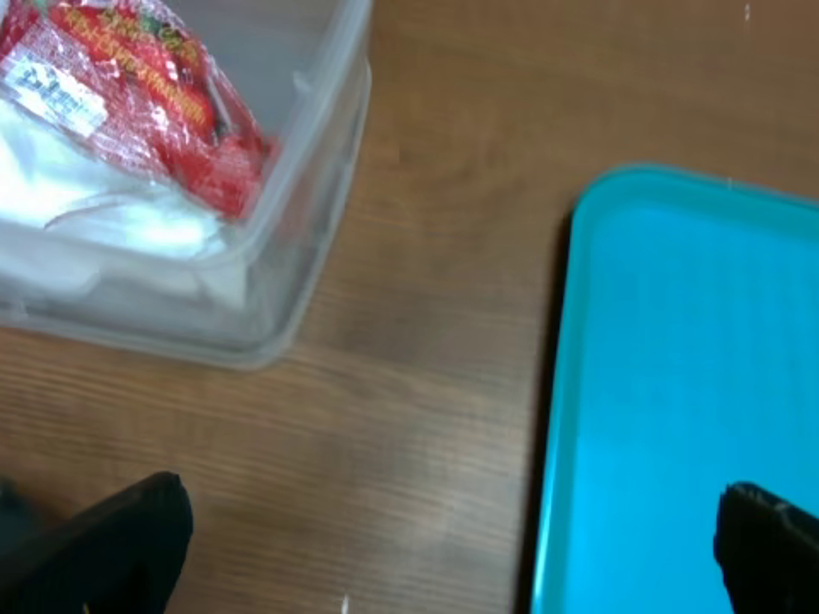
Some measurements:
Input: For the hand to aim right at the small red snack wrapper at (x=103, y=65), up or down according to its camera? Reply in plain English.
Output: In the picture, up.
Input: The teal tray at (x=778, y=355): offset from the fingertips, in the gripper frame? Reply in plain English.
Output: It's 0.164 m to the right, 0.072 m down and 0.170 m forward.
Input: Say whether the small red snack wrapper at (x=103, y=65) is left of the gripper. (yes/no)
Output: yes
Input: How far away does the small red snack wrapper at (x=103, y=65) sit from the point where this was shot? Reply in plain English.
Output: It's roughly 0.217 m from the lens.
